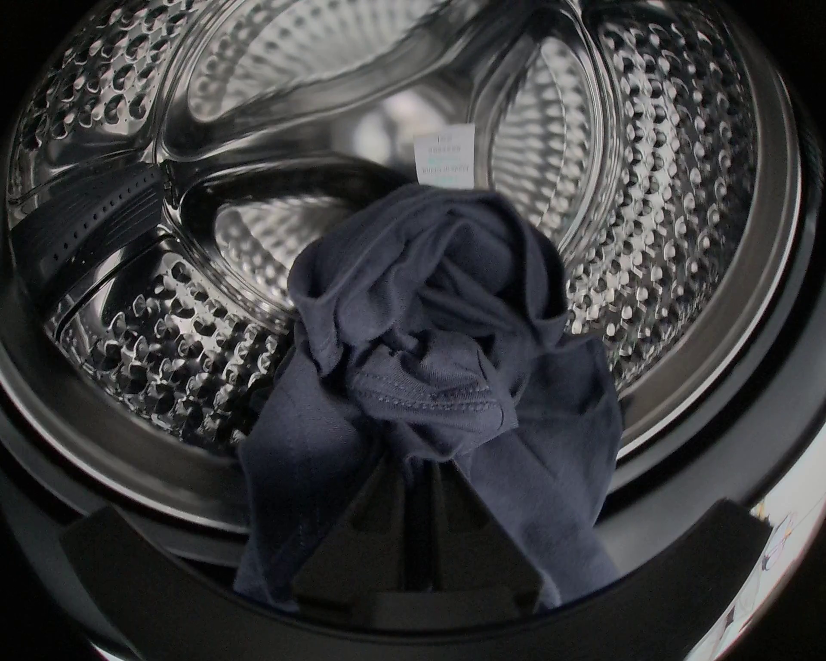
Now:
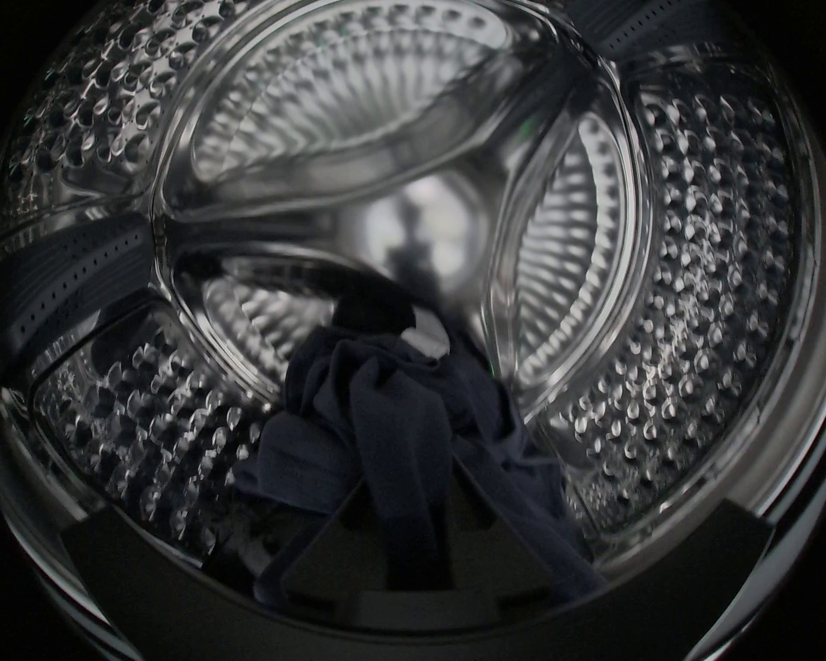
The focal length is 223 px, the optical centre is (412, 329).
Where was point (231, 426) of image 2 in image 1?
[249, 341]
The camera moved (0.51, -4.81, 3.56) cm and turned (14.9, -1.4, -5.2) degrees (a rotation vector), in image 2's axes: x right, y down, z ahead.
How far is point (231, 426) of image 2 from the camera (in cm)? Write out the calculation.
Match in image 1: (249, 341)
Lens distortion: too large to triangulate
Estimated depth ≈ 17.8 cm
